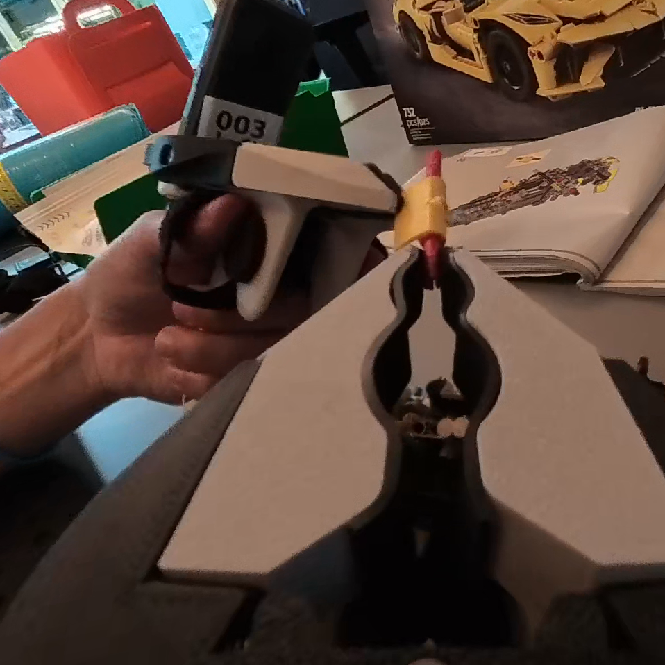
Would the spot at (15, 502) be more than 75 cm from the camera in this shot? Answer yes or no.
No.
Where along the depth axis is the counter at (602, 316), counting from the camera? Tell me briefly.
27.8 cm from the camera.
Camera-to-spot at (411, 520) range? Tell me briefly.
Maybe 22.4 cm.
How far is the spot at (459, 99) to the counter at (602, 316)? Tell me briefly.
36.2 cm or so.
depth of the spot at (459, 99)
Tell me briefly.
Around 55.5 cm.
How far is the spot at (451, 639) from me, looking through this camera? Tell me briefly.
18.5 cm, roughly.
